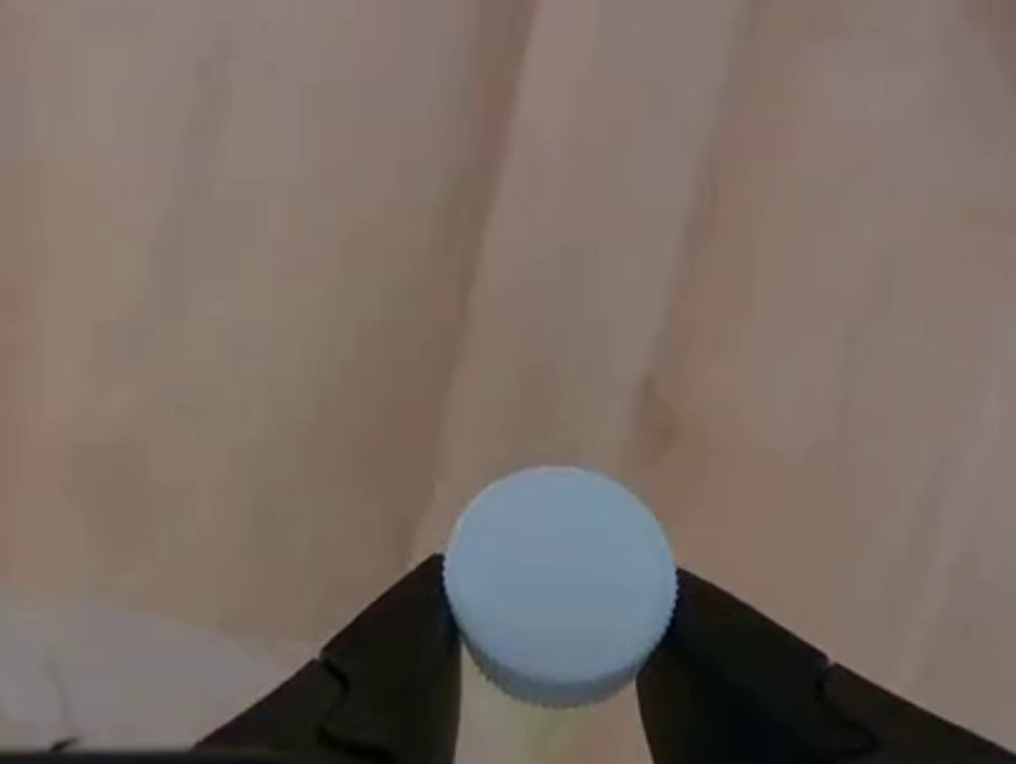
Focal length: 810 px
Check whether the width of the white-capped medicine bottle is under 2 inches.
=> Yes.
